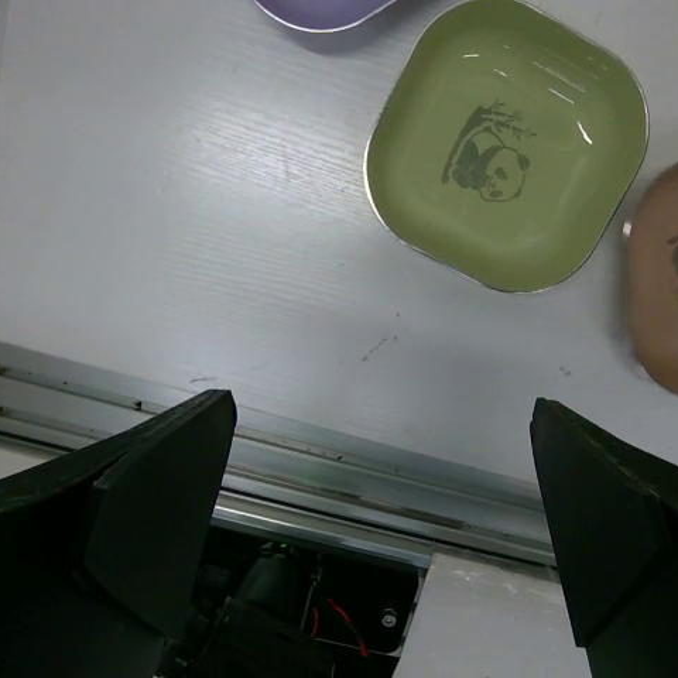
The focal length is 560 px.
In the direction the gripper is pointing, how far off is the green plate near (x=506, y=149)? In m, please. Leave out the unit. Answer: 0.226
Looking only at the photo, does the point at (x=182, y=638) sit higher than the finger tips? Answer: no
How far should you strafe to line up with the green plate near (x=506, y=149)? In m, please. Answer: 0.069 right
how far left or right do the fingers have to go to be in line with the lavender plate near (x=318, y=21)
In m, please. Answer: 0.044 left
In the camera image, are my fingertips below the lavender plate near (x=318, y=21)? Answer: yes
